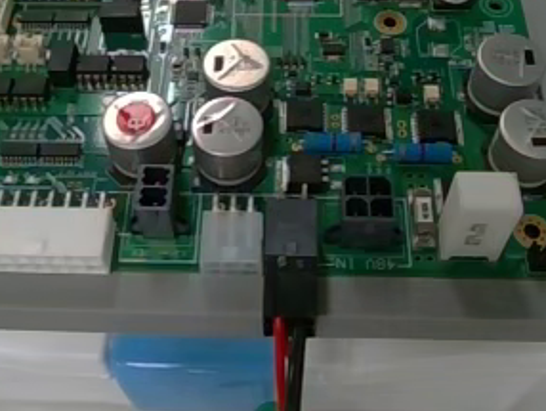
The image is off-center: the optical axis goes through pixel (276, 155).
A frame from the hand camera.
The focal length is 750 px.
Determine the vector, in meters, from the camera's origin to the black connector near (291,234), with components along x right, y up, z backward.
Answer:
(0.004, -0.019, -0.170)
